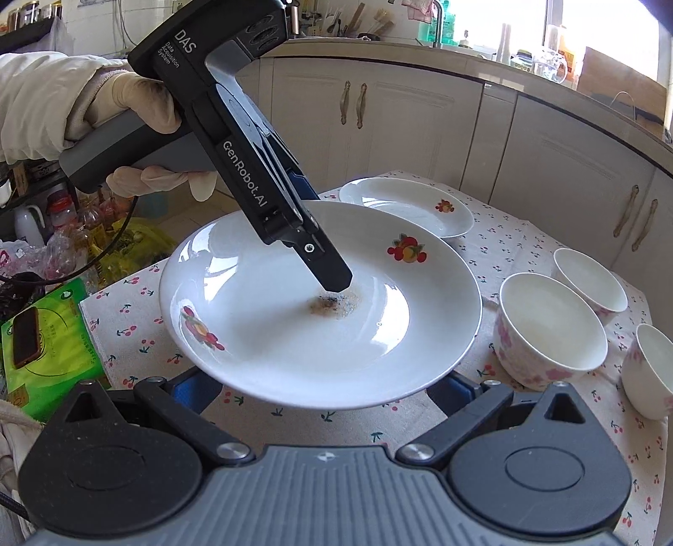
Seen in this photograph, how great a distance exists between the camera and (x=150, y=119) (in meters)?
0.132

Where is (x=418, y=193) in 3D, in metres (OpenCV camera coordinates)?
(0.137, -0.143, 0.442)

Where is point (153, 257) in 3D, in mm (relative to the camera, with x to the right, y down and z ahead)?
(-647, -117, 1039)

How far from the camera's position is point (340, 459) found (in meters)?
0.055

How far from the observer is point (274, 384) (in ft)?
0.376

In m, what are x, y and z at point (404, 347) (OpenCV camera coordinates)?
(0.036, 0.027, 0.141)

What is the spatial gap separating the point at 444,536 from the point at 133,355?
0.788ft

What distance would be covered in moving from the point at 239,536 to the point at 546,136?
2.633 feet

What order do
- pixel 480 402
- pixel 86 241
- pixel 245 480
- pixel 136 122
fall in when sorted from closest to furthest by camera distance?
pixel 245 480 < pixel 480 402 < pixel 136 122 < pixel 86 241

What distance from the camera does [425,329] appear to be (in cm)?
14.5

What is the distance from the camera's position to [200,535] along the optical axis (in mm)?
34

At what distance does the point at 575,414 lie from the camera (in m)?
0.062

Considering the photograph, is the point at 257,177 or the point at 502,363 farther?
the point at 502,363

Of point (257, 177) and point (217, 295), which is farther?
point (217, 295)

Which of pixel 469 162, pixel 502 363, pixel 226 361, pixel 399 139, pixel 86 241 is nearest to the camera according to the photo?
pixel 226 361

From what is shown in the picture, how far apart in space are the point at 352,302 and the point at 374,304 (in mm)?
12

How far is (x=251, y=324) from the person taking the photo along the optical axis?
0.491 feet

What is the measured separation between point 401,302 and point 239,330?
0.281ft

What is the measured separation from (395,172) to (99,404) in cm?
60.1

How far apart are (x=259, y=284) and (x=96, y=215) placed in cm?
129.1

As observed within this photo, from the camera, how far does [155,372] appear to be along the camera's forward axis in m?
0.198

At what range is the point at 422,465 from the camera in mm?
54

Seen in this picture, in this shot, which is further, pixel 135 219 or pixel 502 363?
pixel 135 219
